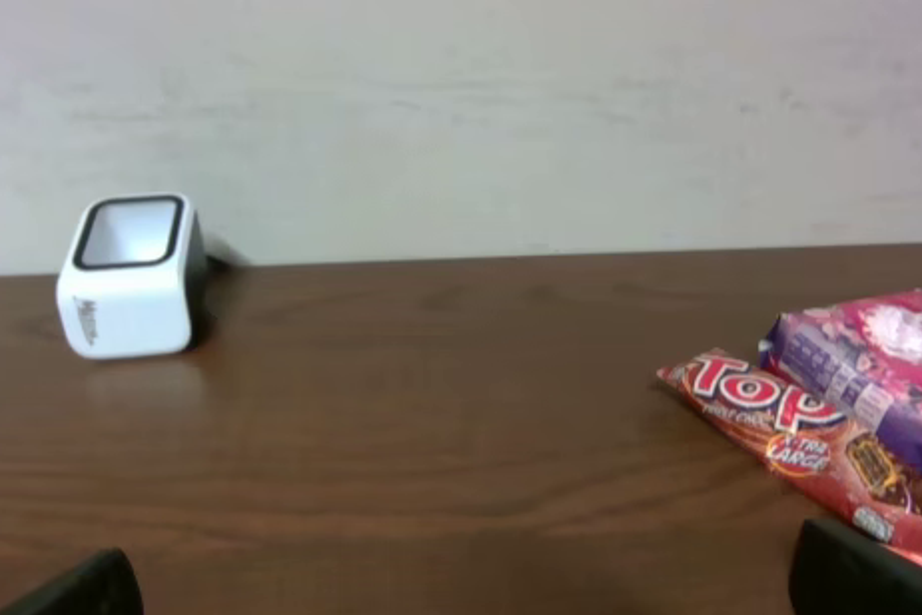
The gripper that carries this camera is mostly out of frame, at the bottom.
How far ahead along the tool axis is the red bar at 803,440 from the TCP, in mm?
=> 220 millimetres forward.
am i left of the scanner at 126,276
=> no
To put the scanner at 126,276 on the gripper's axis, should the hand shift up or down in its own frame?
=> Shift down.
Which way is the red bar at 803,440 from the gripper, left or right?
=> From what I can see, right.
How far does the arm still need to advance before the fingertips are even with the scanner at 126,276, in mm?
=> About 359 millimetres, forward only.
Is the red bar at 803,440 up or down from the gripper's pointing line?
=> Shift down.
